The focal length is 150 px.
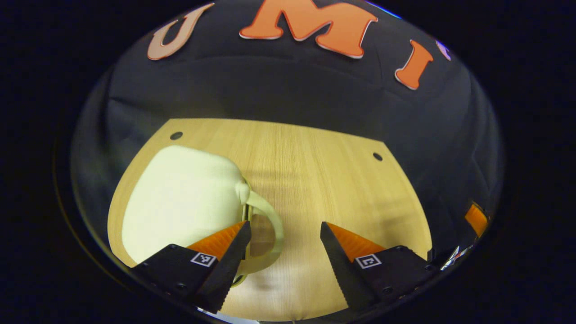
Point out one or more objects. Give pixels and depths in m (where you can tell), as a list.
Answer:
- wooden table [324,179]: 0.440 m
- small cream suitcase [179,202]
- black cloth wall [292,90]: 0.423 m

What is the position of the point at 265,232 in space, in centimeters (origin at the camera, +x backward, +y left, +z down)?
(-29.1, 4.9, 17.6)

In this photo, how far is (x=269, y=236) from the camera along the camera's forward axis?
286 millimetres

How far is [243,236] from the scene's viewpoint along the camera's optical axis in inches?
4.97

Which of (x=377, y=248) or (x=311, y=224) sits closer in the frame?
(x=377, y=248)

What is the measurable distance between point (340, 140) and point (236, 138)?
44.3 cm

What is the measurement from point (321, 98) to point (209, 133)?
45.6 cm

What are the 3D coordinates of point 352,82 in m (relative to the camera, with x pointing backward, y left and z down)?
(-0.376, -0.221, -0.318)

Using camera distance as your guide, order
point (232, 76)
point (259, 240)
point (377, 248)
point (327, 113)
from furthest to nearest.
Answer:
1. point (327, 113)
2. point (232, 76)
3. point (259, 240)
4. point (377, 248)

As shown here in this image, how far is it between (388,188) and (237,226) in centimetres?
55.1

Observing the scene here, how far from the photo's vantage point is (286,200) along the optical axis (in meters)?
0.37

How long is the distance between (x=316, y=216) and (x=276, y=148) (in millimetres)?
293

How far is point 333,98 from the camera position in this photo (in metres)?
0.45

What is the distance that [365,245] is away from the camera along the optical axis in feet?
0.28

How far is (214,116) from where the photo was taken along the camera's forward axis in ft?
1.65

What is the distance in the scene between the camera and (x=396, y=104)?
0.43 metres

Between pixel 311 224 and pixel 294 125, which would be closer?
pixel 311 224

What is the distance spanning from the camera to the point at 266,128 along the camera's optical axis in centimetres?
58.6
